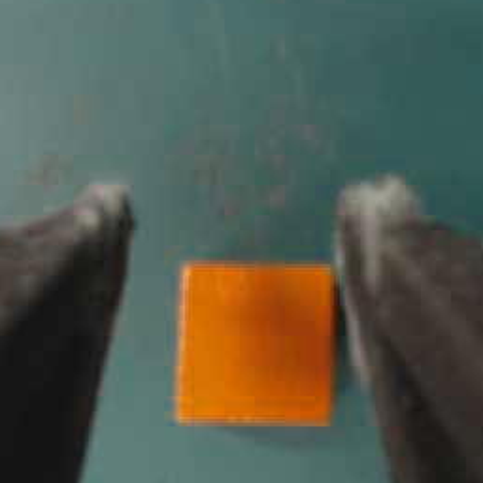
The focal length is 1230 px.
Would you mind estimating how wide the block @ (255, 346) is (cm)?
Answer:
~2.6 cm.
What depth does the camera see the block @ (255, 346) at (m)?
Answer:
~0.193 m.
